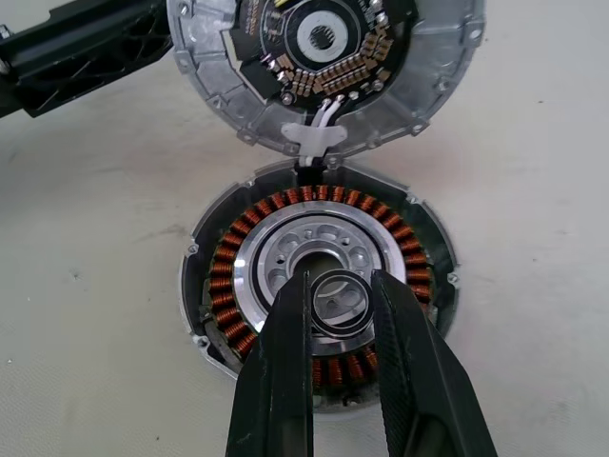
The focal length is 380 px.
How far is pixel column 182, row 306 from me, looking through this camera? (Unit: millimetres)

118 millimeters

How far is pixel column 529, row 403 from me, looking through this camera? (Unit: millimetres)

121 millimeters

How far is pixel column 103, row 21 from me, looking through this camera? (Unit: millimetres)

125 millimeters

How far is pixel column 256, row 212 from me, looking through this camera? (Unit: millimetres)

146 millimeters

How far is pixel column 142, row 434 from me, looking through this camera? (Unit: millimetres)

120 millimeters

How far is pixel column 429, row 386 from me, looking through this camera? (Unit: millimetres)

62 millimeters

